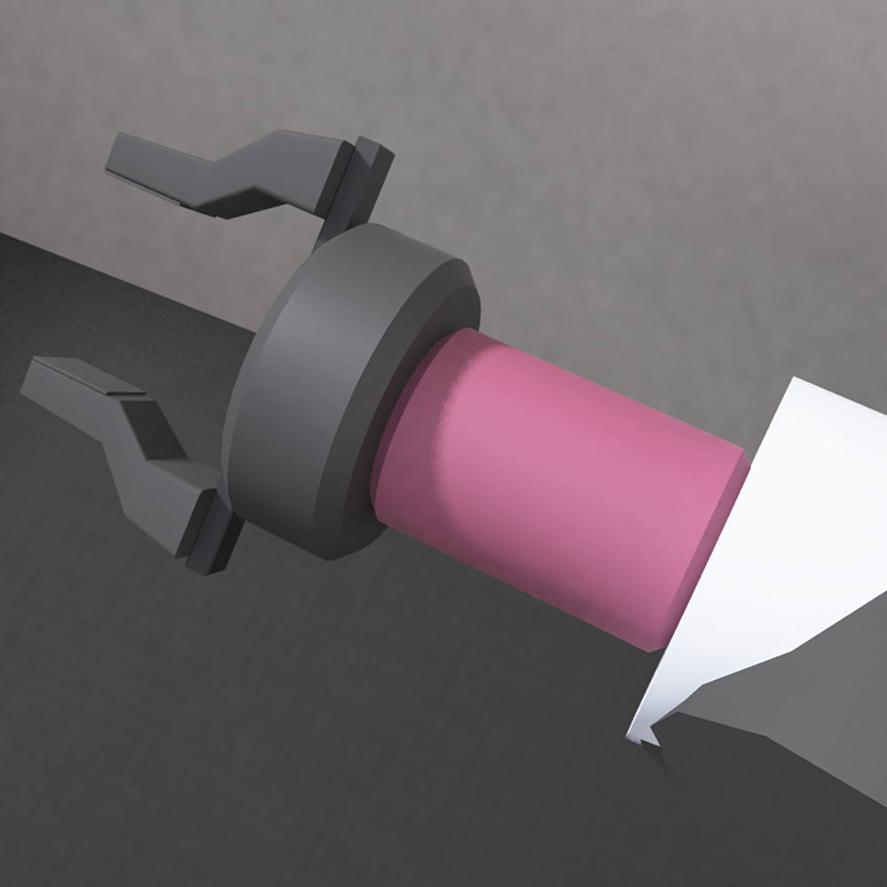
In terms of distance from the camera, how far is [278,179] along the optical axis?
270mm

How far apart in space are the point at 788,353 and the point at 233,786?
239 mm

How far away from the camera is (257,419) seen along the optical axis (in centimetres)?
24.8

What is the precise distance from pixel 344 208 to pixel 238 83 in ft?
0.517

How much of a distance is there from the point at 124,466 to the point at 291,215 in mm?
195

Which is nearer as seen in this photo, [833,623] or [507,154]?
[833,623]

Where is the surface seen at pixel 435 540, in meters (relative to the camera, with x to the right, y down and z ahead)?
(-0.002, 0.020, 0.263)

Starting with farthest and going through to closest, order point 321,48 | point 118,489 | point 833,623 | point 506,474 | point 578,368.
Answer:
point 578,368 > point 321,48 > point 118,489 > point 506,474 > point 833,623

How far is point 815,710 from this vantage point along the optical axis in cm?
20.2

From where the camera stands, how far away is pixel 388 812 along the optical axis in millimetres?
434

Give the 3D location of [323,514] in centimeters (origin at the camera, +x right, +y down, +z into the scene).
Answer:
(-2.4, 1.4, 25.3)

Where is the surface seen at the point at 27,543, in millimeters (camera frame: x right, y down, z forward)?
(-163, 39, 492)

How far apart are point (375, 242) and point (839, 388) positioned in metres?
0.195

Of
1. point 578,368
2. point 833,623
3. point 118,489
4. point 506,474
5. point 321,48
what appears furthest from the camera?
point 578,368

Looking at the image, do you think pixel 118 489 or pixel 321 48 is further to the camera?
pixel 321 48

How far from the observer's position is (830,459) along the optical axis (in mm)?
226

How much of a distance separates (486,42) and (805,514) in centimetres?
18.2

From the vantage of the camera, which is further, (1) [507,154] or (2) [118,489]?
(1) [507,154]

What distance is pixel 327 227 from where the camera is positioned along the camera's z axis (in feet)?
0.900

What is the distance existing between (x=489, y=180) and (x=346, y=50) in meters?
0.058

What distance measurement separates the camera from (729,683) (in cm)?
22.1

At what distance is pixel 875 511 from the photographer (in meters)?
0.221

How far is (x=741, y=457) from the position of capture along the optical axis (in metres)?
0.252
